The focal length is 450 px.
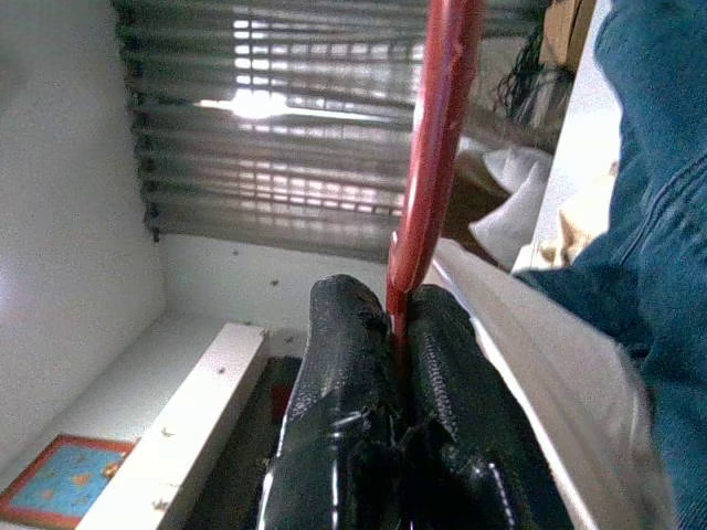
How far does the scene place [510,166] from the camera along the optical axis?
1.221m

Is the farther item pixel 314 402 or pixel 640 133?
pixel 640 133

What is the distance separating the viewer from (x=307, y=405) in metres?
0.061

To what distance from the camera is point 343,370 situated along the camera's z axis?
0.063 meters

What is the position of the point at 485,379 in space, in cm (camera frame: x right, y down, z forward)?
(1.9, 1.7, 6.6)

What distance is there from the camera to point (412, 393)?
2.64 inches

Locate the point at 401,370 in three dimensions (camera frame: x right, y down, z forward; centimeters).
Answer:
(0.7, 1.7, 7.1)

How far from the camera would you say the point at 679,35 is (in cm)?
23.4

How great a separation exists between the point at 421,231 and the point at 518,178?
1.230 metres

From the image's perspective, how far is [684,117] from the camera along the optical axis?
21.0 centimetres

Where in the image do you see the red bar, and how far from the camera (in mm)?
(436, 142), 62 mm

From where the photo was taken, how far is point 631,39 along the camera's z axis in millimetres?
249

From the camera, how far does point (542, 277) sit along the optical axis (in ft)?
1.039

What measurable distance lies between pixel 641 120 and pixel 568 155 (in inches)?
13.78

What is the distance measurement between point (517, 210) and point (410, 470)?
1161 mm

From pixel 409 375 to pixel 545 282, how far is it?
27.1 centimetres

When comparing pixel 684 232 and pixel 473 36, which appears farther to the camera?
pixel 684 232
